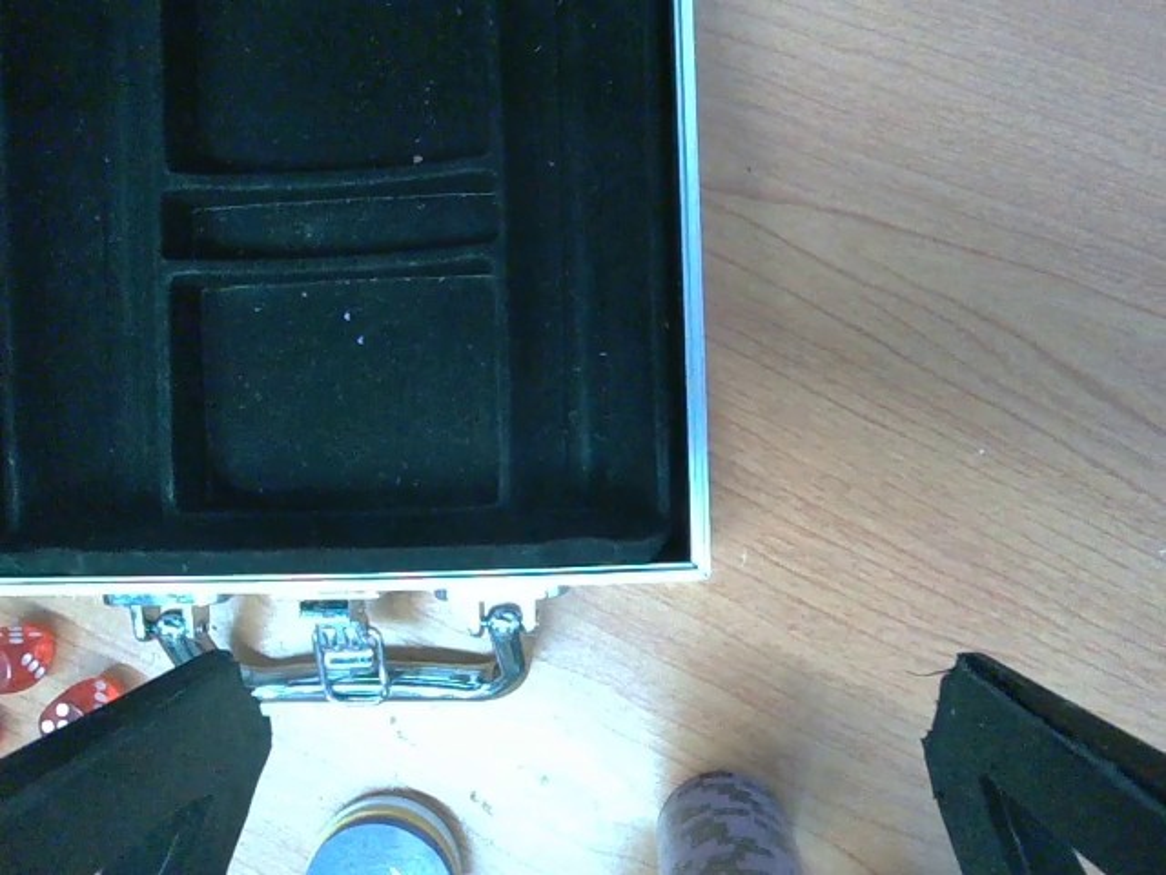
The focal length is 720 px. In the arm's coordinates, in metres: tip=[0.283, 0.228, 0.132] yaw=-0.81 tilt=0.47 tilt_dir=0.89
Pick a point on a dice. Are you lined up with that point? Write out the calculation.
Dice: at (26, 646)
Where the gripper would land: (616, 573)
Error right in the image ≈ -0.186 m
Error up in the image ≈ -0.031 m
Image right, in the arm's axes = (cos(yaw), sin(yaw)) = (cos(-0.81), sin(-0.81)) = (0.689, -0.724)
Image up, in the arm's axes = (-sin(yaw), cos(yaw)) = (0.724, 0.689)
Move = error right × image right + error up × image up = -0.186 × (0.689, -0.724) + (-0.031) × (0.724, 0.689) = (-0.151, 0.113) m
New position = tip + move = (0.283, 0.228) + (-0.151, 0.113) = (0.132, 0.341) m
Length of the move = √((-0.151)² + 0.113²) = 0.189 m
Lined up (within 0.02 m)? 0.189 ≥ 0.02, so no
